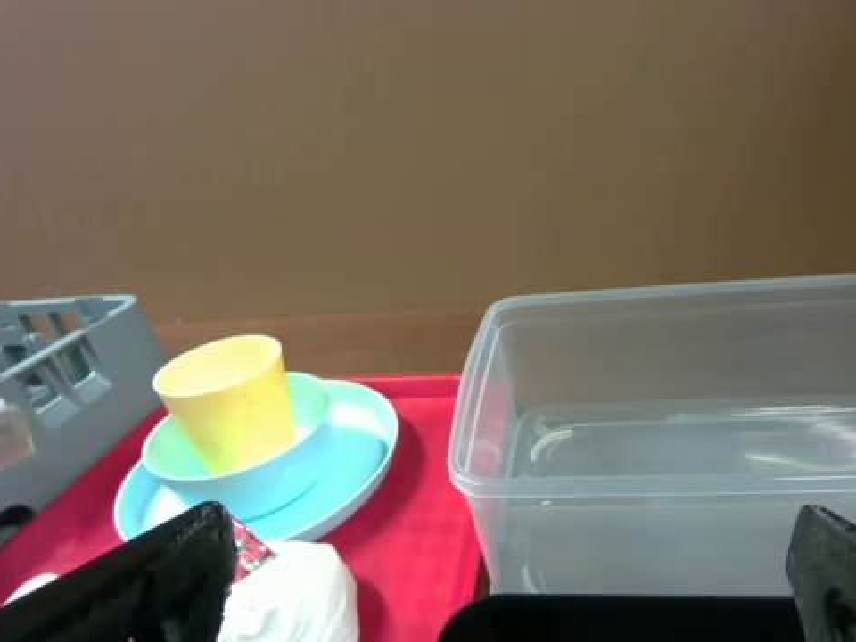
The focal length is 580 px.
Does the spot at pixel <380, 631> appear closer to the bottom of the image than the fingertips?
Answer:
Yes
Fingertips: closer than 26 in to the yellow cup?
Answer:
Yes
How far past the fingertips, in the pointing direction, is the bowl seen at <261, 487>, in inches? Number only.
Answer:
7.7
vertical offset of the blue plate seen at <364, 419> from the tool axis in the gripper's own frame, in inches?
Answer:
6.8 down
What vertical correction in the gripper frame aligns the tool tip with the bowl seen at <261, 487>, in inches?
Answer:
6.3 down
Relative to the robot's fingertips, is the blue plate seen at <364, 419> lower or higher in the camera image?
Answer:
Higher
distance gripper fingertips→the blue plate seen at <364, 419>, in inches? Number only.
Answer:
13.7
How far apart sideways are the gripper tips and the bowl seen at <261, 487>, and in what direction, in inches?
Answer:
5.9 left
